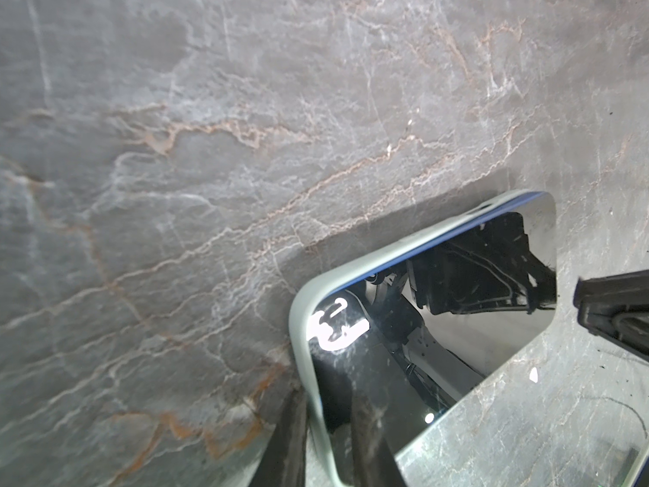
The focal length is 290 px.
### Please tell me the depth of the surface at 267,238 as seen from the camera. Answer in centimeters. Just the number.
8.9

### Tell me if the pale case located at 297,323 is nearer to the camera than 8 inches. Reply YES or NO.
YES

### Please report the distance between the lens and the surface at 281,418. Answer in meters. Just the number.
0.079

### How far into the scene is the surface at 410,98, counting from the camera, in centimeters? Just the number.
11.5

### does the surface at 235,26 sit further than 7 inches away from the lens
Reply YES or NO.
NO

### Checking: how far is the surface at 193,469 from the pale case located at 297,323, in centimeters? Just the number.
4.8

